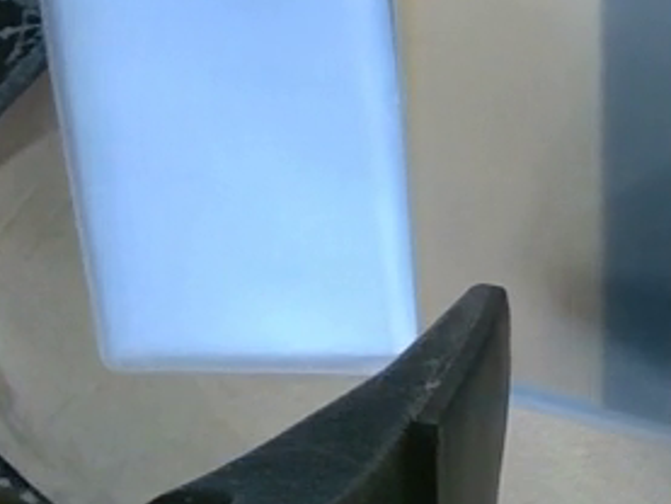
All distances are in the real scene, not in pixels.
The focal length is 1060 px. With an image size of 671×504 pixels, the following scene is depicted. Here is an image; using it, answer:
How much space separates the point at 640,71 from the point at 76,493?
0.194 metres

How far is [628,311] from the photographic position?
0.154 metres

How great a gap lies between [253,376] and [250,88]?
73 mm

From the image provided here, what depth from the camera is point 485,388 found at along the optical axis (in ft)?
0.393

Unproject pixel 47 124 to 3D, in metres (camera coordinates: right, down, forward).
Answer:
(-0.057, -0.027, 0.239)

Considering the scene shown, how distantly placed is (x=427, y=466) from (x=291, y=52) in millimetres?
96

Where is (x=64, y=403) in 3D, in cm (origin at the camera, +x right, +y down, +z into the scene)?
(-6.0, 3.5, 27.2)

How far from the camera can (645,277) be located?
0.493 feet

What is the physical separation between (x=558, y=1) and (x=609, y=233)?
3.5 centimetres

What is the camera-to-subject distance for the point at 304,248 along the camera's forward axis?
0.602 feet

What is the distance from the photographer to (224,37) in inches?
6.87

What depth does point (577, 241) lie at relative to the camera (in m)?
0.155

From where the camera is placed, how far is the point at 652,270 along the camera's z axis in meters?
0.149

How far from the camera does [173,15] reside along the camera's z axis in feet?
0.578

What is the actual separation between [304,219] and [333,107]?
0.020 metres

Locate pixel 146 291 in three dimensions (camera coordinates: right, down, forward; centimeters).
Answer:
(-3.0, 0.7, 19.5)

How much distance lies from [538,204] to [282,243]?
4.7cm

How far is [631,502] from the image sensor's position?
0.177 m
